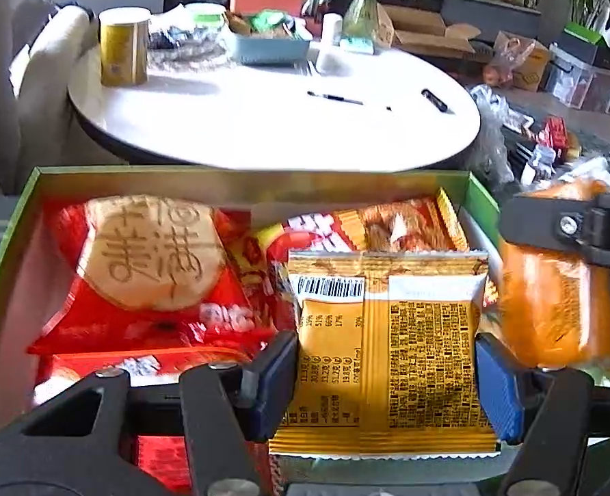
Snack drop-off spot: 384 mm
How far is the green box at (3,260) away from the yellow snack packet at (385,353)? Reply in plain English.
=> Straight line: 7.1 inches.
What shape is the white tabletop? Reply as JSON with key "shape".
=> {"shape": "round"}
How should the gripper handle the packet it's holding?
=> Grip it gently by its sides so the contents aren't crushed and the wrapper doesn't tear.
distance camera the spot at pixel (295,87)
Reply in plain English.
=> It's 33.6 inches away.
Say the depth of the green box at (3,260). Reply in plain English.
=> Somewhere near 8.2 inches.
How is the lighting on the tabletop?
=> The tabletop is brightly lit and looks washed out in places.
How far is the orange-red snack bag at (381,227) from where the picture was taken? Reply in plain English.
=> It's roughly 11.2 inches from the lens.
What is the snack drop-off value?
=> 384 mm
